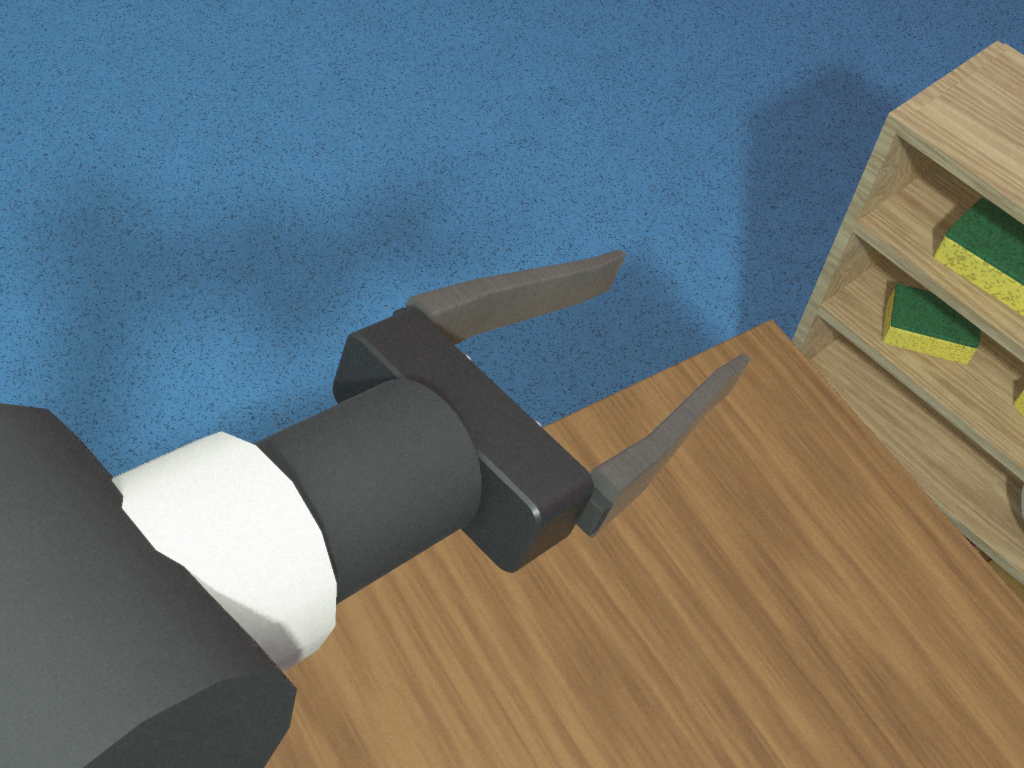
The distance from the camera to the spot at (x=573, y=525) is 15.5 inches.
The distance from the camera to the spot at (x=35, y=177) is 76.9 inches.
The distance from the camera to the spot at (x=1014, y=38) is 92.1 inches.
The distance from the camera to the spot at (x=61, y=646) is 10.0 inches.
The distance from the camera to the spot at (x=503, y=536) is 14.9 inches.
